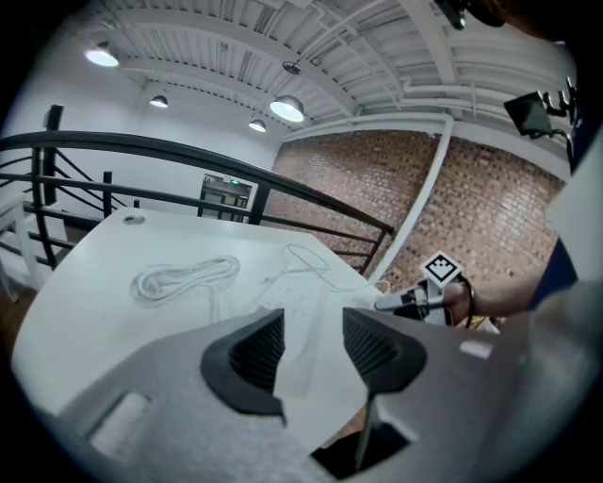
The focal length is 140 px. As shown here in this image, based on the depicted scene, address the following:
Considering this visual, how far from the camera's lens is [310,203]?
9.479 feet

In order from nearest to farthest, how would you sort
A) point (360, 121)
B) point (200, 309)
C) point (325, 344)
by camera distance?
point (200, 309)
point (325, 344)
point (360, 121)

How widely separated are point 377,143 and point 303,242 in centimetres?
219.3

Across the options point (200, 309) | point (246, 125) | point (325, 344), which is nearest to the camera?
point (200, 309)

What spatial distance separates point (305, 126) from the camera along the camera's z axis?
3367 millimetres

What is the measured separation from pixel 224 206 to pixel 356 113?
2934mm

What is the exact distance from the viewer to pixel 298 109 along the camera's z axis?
4.671ft

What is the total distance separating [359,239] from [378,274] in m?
0.575

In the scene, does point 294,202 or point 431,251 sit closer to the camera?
point 431,251

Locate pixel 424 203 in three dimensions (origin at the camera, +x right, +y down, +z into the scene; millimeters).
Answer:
(1229, -382, 1194)

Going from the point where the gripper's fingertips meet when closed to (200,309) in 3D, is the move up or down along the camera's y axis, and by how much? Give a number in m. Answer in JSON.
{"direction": "down", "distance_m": 0.049}

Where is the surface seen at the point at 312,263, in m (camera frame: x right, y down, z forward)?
(0.021, 0.078, 0.460)

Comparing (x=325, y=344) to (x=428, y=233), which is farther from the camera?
(x=428, y=233)

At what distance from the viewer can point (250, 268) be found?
1.024ft

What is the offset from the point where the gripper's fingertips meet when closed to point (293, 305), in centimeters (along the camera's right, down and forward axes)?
(-3.2, 7.3, 15.0)

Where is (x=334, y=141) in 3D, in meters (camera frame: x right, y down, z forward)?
(0.591, -2.017, 2.513)

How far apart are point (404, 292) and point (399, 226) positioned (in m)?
1.599

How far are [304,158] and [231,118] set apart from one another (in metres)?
3.022

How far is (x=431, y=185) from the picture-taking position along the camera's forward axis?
1.125m

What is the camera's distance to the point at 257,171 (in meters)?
0.612

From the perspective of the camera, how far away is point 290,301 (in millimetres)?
267

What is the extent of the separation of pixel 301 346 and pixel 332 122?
345.0 cm

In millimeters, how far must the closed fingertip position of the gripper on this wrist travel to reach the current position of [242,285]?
197

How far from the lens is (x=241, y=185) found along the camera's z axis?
481.1cm

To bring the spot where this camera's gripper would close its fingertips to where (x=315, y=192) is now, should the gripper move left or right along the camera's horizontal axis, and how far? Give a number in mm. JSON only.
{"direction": "right", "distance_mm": 48}

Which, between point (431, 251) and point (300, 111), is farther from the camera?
point (300, 111)

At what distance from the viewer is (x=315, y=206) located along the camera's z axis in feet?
9.065
